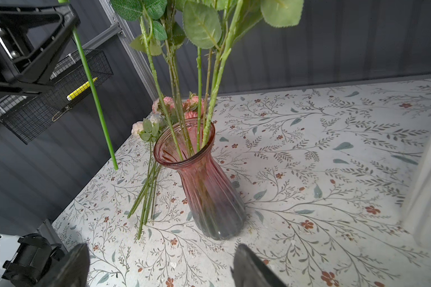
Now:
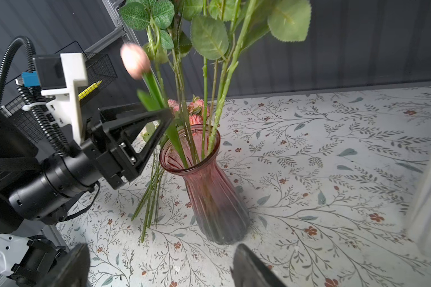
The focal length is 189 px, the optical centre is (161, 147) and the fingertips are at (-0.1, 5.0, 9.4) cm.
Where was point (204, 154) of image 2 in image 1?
[199, 147]
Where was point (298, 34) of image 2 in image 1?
[291, 19]
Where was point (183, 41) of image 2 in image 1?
[176, 32]
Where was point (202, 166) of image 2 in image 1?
[196, 158]
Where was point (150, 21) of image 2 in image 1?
[142, 12]
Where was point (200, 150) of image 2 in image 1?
[196, 144]
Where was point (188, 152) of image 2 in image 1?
[183, 146]
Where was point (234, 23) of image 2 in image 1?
[227, 11]
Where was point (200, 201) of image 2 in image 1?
[196, 195]
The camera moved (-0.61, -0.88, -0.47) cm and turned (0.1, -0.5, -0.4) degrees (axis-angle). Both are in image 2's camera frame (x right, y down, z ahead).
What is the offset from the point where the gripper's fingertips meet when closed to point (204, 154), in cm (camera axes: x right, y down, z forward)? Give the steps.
In image 1: (199, 147)
Lens distortion: small
Corrected for the turn = (199, 147) rotated by (-0.1, 0.5, 0.4) degrees = (201, 148)
Disparity in y = 148 - 154 = -6 px, too small to triangulate
Depth by eye ≈ 30.1 cm
Right of the camera ≈ 7.0 cm
Down from the camera ≈ 1.0 cm
Offset = (right, down, depth) - fingertips = (7.0, 1.0, 30.1) - (-0.1, 5.0, 9.4) = (7.1, -4.0, 20.7) cm
Between the fingers? no
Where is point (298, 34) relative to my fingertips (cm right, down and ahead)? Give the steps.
In image 1: (291, 19)
Lens distortion: small
Corrected for the turn = (291, 19) rotated by (-0.1, 0.5, 0.4) degrees = (294, 20)
Disparity in y = 20 - 34 = -14 px
Pixels from centre = 20 - 147 = -127 px
Depth = (focal length · move down - pixels from centre · move ahead) / disparity = (189 · (-0.88) - (-127) · (-0.47)) / (-14) = (-166.32 - 59.69) / (-14) = -226.01 / (-14) = 16.1 cm
Right of the camera ≈ 11.7 cm
Down from the camera ≈ -9.0 cm
Offset = (right, down, depth) - fingertips = (11.7, -9.0, 16.1) - (-0.1, 5.0, 9.4) = (11.8, -14.0, 6.7) cm
Between the fingers? no
